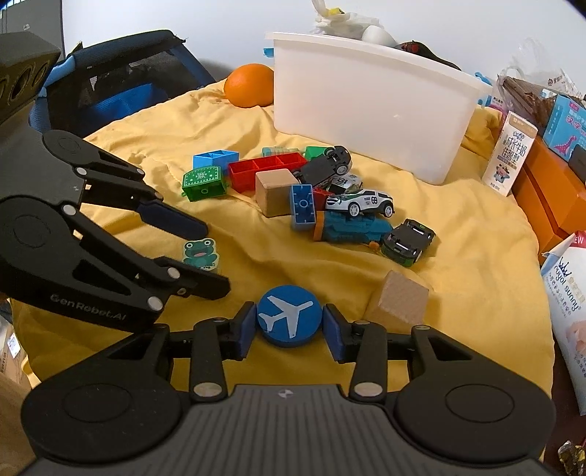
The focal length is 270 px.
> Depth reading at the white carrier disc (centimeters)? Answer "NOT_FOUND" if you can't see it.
NOT_FOUND
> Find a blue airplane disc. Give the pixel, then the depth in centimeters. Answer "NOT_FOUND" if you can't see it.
[289, 320], 14 cm
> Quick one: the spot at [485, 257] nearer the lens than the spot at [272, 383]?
no
